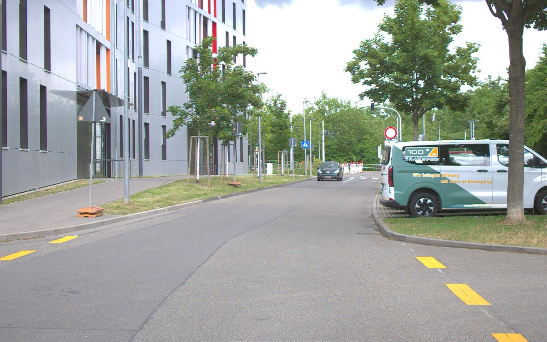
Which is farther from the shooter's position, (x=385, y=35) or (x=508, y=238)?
(x=385, y=35)

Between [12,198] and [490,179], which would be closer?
[490,179]

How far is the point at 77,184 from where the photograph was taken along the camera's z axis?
36379 mm

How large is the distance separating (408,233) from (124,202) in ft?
36.4

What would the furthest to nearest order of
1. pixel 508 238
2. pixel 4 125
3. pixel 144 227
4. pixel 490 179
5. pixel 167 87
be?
pixel 167 87 > pixel 4 125 > pixel 490 179 > pixel 144 227 > pixel 508 238

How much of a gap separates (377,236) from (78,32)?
70.7 feet

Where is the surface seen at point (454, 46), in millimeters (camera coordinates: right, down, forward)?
(8501, -5554, 45281)

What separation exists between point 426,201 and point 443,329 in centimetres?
1537

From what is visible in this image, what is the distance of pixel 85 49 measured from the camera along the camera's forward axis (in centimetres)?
4003

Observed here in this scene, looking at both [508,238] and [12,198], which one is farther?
[12,198]

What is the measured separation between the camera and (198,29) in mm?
69214

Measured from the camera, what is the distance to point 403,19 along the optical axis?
4601cm

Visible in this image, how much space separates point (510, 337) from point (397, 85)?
38224 mm

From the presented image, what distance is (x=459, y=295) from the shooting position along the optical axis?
10720 millimetres

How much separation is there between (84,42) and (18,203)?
14.3 meters

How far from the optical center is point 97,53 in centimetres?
4262

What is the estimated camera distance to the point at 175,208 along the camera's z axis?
90.6 ft

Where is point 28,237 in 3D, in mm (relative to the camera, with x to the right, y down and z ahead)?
(-4519, 1289, 18105)

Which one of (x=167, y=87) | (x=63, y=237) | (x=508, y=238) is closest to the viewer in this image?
(x=508, y=238)

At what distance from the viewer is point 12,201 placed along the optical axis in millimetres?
26999

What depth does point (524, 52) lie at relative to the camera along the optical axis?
1877 cm

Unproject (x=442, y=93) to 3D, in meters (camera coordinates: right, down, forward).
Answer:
(7.63, -3.27, 43.65)

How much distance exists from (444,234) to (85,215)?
9566mm
